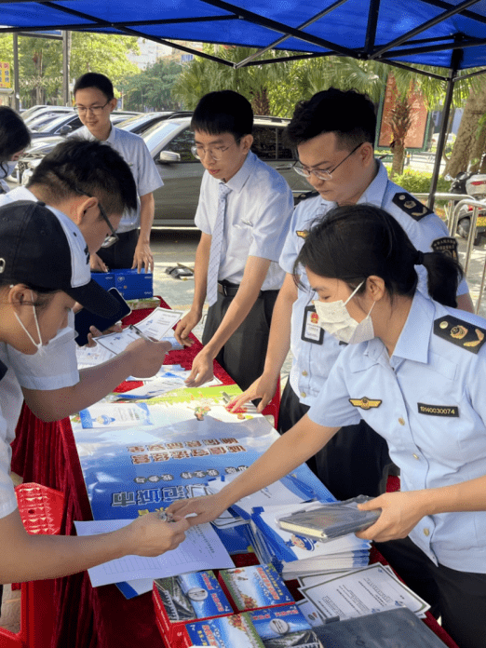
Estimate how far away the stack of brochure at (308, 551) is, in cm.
137.6
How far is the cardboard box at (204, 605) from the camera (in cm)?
120.6
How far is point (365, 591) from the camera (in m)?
1.315
